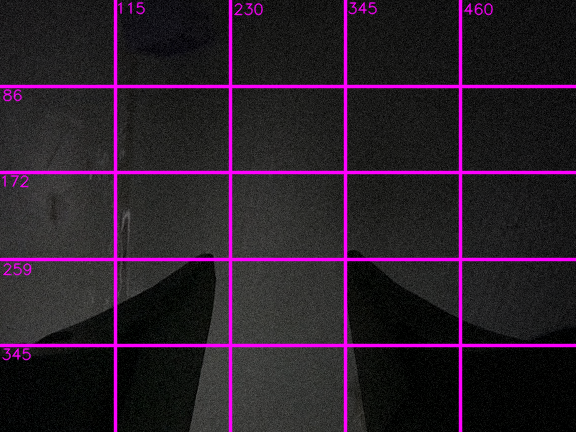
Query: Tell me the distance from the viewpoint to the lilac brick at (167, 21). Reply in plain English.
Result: Around 18.3 cm.
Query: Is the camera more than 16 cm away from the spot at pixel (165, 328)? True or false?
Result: False.
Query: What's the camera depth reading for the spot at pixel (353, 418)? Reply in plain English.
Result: Maybe 24.5 cm.
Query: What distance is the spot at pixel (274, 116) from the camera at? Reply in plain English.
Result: Looks like 20.8 cm.
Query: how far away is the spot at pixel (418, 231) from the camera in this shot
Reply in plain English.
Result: Somewhere near 20.3 cm.
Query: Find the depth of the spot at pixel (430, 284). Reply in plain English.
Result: Roughly 20.9 cm.
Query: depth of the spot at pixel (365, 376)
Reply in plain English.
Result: It's about 11.3 cm away.
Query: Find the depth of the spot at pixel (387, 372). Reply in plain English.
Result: I'd estimate 8.5 cm.
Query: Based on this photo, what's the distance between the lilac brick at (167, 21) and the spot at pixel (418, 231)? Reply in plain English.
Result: Around 15.9 cm, point to point.
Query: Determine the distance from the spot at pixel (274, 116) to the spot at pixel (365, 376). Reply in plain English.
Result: roughly 14.0 cm
